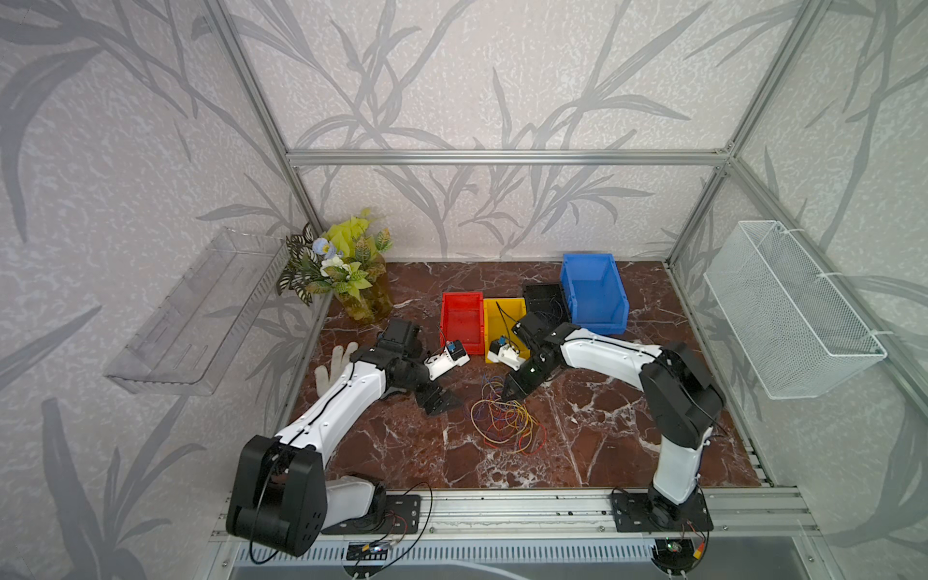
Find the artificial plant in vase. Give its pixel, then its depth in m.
(344, 260), 0.913 m
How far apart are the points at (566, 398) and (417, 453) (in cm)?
39.2
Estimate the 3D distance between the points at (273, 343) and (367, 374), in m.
0.532
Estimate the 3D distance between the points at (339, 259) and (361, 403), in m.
0.482
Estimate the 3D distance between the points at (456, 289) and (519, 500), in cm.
62.5
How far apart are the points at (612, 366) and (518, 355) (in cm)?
28.5
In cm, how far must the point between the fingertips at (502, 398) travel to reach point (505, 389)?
3.6
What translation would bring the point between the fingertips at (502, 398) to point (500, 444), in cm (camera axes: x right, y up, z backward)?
-0.7, -9.9, 3.0
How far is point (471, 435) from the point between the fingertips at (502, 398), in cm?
11.4
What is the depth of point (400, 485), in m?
0.792
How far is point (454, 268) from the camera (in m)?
1.216
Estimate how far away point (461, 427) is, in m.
0.874
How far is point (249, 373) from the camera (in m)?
0.851
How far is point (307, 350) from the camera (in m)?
1.062
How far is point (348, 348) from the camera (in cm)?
100.6
